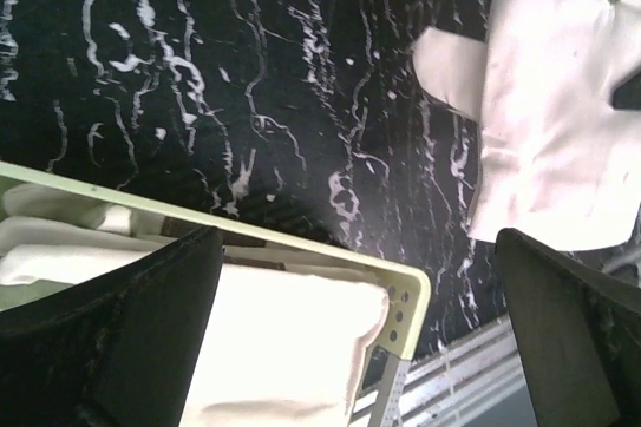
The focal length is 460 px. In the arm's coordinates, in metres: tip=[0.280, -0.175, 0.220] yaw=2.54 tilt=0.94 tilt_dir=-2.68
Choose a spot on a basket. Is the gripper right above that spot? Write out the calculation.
Basket: pixel (406, 304)
Spot straight below the gripper: (198, 183)
Gap right in the image ~ 0.126 m
Gap up in the image ~ -0.088 m
Image right, in the arm's axes = (cos(yaw), sin(yaw)) = (cos(2.54), sin(2.54)) = (-0.824, 0.566)
Image up, in the arm's axes = (-sin(yaw), cos(yaw)) = (-0.566, -0.824)
Move = gap right * image right + gap up * image up = 0.126 * (-0.824, 0.566) + (-0.088) * (-0.566, -0.824) = (-0.054, 0.144) m
New position = tip + move = (0.280, -0.175) + (-0.054, 0.144) = (0.226, -0.031) m
Distance to move = sqrt((-0.054)**2 + 0.144**2) = 0.154 m
Lined up (within 0.02 m)? 0.154 >= 0.02, so no
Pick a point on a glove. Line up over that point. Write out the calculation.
Glove: pixel (569, 104)
Spot straight below the gripper: (198, 183)
Gap right in the image ~ 0.193 m
Gap up in the image ~ 0.054 m
Image right, in the arm's axes = (cos(yaw), sin(yaw)) = (cos(2.54), sin(2.54)) = (-0.824, 0.566)
Image up, in the arm's axes = (-sin(yaw), cos(yaw)) = (-0.566, -0.824)
Move = gap right * image right + gap up * image up = 0.193 * (-0.824, 0.566) + 0.054 * (-0.566, -0.824) = (-0.190, 0.065) m
New position = tip + move = (0.280, -0.175) + (-0.190, 0.065) = (0.090, -0.110) m
Distance to move = sqrt((-0.190)**2 + 0.065**2) = 0.201 m
Already lined up (within 0.02 m)? 0.201 >= 0.02, so no
